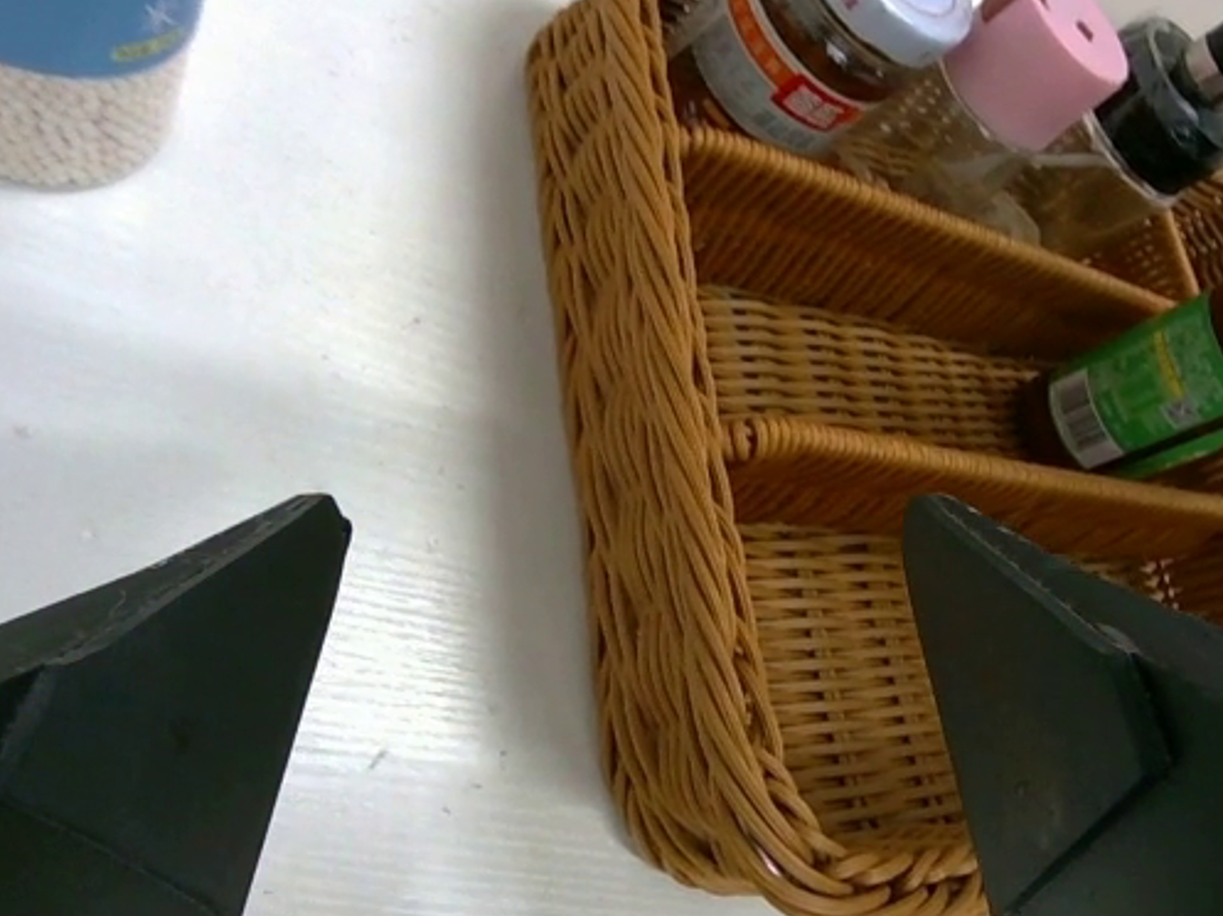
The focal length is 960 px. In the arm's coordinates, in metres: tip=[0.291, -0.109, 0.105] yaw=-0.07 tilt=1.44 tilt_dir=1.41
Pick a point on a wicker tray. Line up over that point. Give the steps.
Wicker tray: pixel (800, 348)
Where the gripper would land: (401, 660)
Gap right in the image ≈ 0.118 m
Gap up in the image ≈ 0.121 m
Image right, in the arm's axes = (cos(yaw), sin(yaw)) = (cos(-0.07), sin(-0.07)) = (0.998, -0.070)
Image up, in the arm's axes = (-sin(yaw), cos(yaw)) = (0.070, 0.998)
Move = gap right · image right + gap up · image up = 0.118 · (0.998, -0.070) + 0.121 · (0.070, 0.998) = (0.126, 0.112) m
Target = tip + move = (0.291, -0.109) + (0.126, 0.112) = (0.417, 0.003) m
Distance to move = √(0.126² + 0.112²) = 0.169 m
Lined up before moving (within 0.02 m)? 0.169 ≥ 0.02, so no
